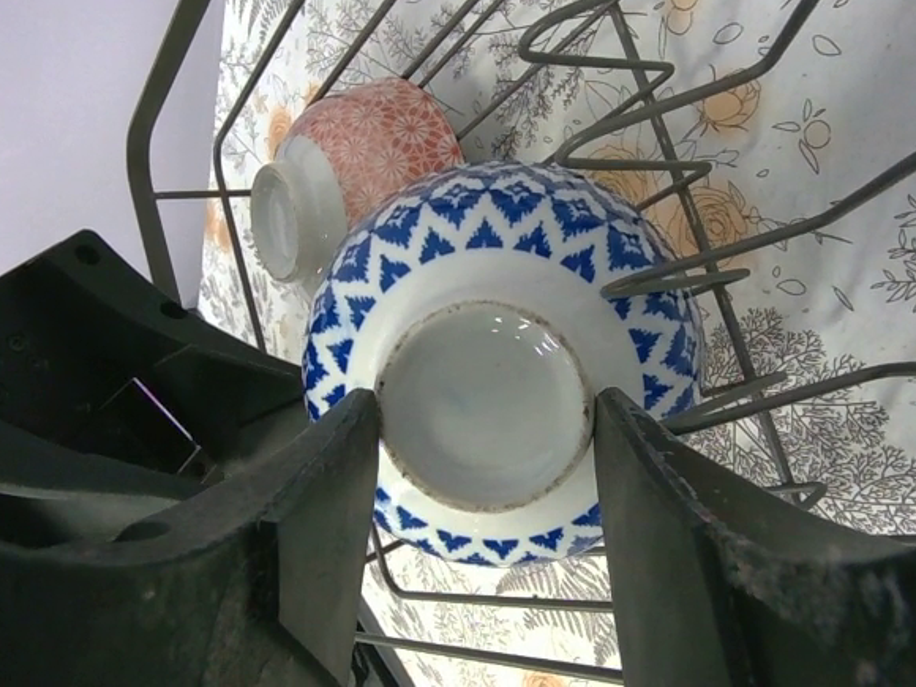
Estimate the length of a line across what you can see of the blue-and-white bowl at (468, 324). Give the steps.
Physical size ≈ 9.9 cm
Opposite edges: (380, 523), (607, 193)
Size in pixels = √((607 - 380)² + (523 - 193)²) = 401 px
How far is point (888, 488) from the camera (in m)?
0.19
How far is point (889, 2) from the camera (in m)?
0.17
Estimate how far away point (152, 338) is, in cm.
21.3
